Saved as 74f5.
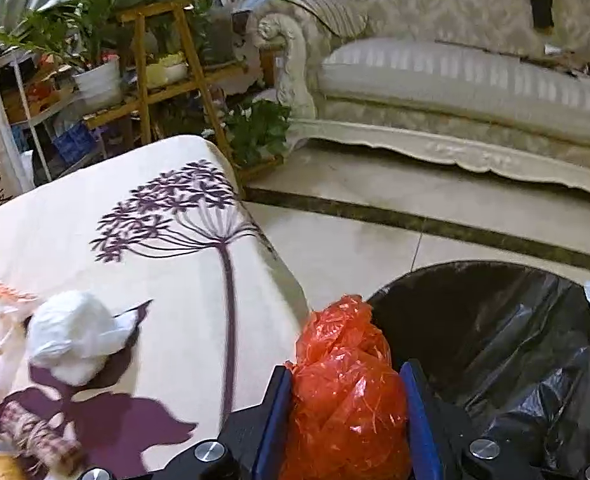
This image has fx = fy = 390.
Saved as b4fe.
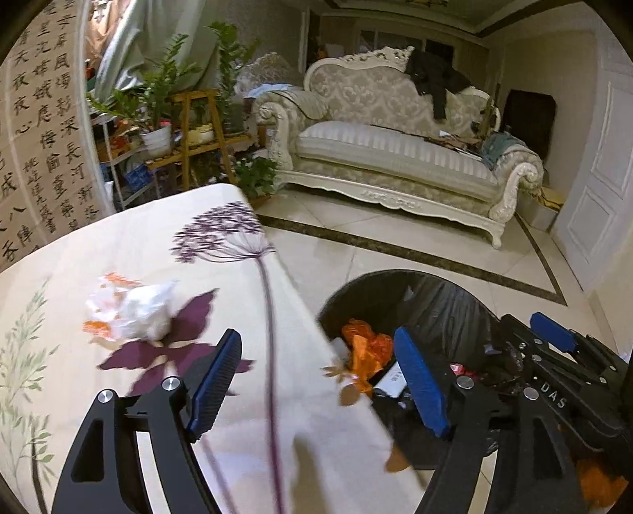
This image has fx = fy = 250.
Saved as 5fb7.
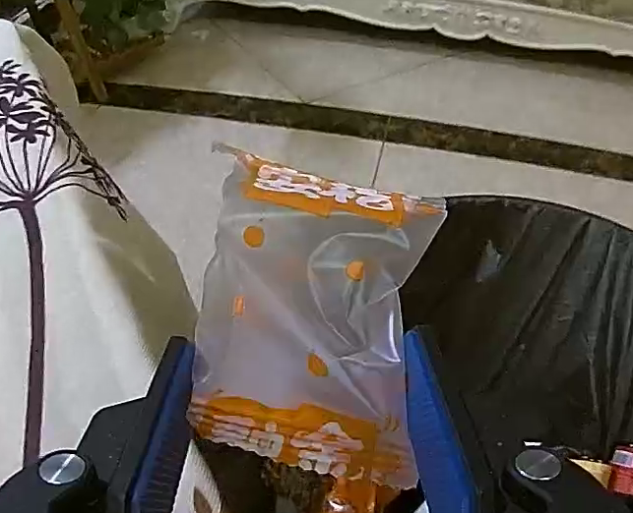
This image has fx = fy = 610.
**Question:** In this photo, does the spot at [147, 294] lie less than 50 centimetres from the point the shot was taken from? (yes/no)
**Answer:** Yes.

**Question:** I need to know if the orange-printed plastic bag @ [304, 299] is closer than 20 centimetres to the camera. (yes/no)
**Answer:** Yes.

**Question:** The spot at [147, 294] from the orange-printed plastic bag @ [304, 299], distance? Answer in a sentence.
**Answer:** They're about 10.4 centimetres apart.

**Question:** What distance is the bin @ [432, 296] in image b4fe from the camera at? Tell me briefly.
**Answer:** Estimated at 34.5 centimetres.

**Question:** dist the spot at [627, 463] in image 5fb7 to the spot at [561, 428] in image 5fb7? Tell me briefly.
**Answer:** Best guess: 4.5 centimetres.

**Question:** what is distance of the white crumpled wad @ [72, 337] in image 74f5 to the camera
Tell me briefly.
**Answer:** About 14.6 centimetres from the camera.

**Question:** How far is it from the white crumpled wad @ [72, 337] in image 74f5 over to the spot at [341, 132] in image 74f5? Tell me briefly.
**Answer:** About 149.5 centimetres.

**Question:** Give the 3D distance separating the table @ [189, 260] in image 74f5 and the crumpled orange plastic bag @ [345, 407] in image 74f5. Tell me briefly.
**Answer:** Roughly 14.6 centimetres.

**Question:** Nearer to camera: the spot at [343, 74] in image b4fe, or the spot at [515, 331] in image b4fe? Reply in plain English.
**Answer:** The spot at [515, 331] in image b4fe, by the look of it.

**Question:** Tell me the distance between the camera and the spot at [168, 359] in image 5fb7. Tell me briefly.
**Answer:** 11.0 centimetres, roughly.

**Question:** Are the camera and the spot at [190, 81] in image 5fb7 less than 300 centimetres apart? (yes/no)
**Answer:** Yes.

